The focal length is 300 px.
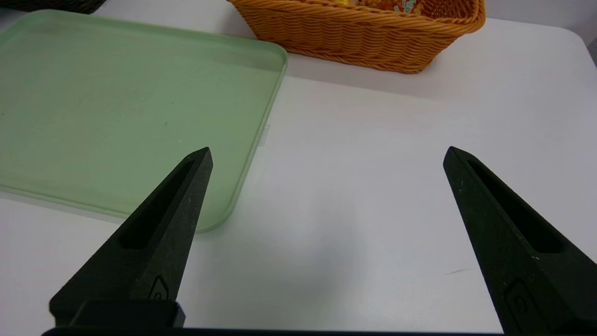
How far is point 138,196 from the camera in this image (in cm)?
28.2

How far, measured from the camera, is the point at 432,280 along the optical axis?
0.25 meters

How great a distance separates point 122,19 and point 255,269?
0.42 meters

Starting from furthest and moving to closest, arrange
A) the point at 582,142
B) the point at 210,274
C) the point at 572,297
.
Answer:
the point at 582,142
the point at 210,274
the point at 572,297

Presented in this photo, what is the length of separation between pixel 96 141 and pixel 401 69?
361 millimetres

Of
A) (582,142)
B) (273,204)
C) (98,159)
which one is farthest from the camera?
(582,142)

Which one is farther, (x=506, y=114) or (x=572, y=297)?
(x=506, y=114)

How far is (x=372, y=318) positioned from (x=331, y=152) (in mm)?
160

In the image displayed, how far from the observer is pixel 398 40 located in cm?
33.4

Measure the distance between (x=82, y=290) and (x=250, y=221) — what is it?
0.21m

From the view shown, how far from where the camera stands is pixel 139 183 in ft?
0.95

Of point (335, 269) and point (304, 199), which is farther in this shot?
point (304, 199)

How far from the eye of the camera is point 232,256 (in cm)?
25.5

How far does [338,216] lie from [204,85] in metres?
0.23

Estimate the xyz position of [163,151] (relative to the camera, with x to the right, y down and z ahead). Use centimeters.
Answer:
(-14.1, -1.9, 31.0)

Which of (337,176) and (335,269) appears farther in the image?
(337,176)

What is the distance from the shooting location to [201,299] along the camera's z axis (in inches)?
9.29

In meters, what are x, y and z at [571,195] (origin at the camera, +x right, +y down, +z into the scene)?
(0.265, 0.025, 0.294)

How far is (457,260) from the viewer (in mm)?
257

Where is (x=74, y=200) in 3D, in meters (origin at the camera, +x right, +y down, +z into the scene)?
(-0.210, 0.028, 0.278)

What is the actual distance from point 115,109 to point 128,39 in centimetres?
13.2

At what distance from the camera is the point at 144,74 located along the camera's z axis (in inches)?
14.65

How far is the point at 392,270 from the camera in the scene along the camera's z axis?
25.1 cm
